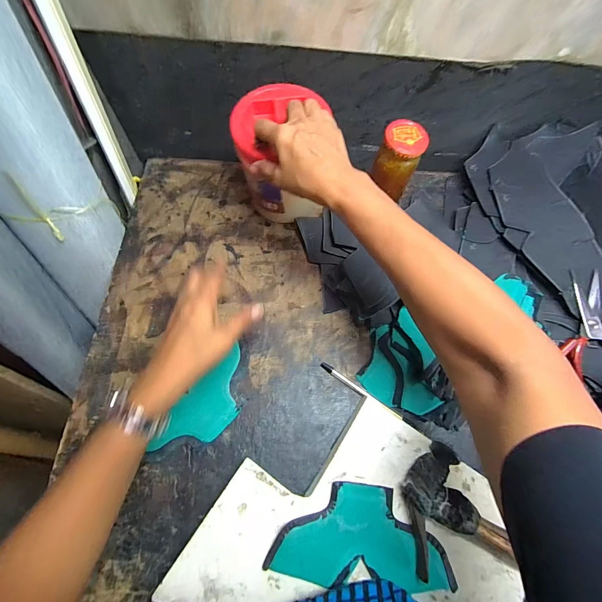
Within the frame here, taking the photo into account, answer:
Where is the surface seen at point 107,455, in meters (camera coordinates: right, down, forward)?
(-0.155, 0.124, 0.243)

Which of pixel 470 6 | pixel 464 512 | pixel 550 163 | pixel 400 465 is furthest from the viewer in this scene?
pixel 550 163

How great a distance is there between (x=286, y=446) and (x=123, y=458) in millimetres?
177

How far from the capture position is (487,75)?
0.441 metres

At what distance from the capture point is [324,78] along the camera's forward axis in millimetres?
460

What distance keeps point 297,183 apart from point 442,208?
31.5 centimetres

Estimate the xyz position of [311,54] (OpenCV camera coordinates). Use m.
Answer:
(0.015, -0.348, 0.440)

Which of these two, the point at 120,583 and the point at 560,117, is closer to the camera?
the point at 120,583

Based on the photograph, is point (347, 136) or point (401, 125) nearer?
point (401, 125)

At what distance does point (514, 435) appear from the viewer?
0.670 feet

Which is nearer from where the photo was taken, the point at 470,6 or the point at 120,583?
the point at 120,583

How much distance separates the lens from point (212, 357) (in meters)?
0.292

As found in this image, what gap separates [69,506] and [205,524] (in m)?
0.134

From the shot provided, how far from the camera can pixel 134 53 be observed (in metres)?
0.450

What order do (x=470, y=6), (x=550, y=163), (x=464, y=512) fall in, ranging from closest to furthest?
(x=464, y=512) → (x=470, y=6) → (x=550, y=163)

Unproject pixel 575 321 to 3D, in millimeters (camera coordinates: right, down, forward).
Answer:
(360, 27, 408)

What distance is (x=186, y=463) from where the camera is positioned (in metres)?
0.347

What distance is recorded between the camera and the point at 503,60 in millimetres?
434

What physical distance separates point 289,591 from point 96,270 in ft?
1.495

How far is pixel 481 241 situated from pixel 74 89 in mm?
577

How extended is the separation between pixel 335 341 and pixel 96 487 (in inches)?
11.43

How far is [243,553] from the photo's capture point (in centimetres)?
29.9

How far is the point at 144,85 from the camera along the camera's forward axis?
0.487m
